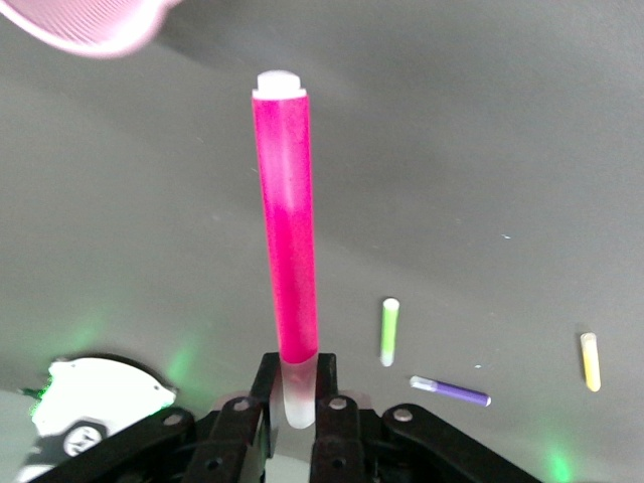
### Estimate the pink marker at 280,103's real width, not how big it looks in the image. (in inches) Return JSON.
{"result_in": 0.5}

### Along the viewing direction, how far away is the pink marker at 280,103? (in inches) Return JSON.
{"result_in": 3.6}

